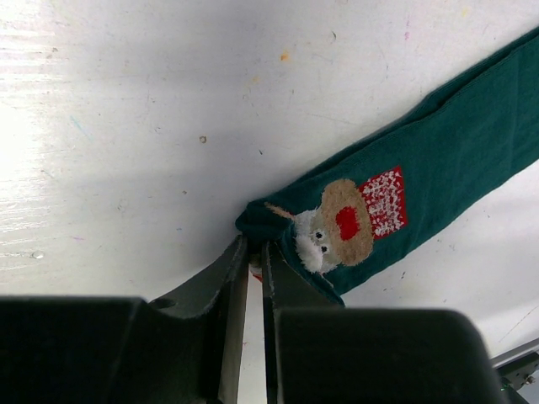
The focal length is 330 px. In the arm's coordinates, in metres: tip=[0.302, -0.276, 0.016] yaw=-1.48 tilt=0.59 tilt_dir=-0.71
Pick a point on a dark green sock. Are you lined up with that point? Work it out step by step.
Dark green sock: pixel (438, 167)
Going straight down, the gripper lands at: (255, 243)
Offset right in the image ~ 0.103 m
Offset up in the image ~ 0.022 m
Image right, in the arm's axes = (cos(yaw), sin(yaw)) = (cos(-1.48), sin(-1.48)) = (0.091, -0.996)
Image up, in the arm's axes = (-sin(yaw), cos(yaw)) = (0.996, 0.091)
Move = offset right * image right + offset up * image up = 0.103 * (0.091, -0.996) + 0.022 * (0.996, 0.091) = (0.031, -0.101) m
Goal = tip + move = (0.302, -0.276) + (0.031, -0.101) = (0.333, -0.377) m
Distance to move = sqrt(0.031**2 + (-0.101)**2) = 0.106 m
Lined up (within 0.02 m)? 0.106 >= 0.02, so no
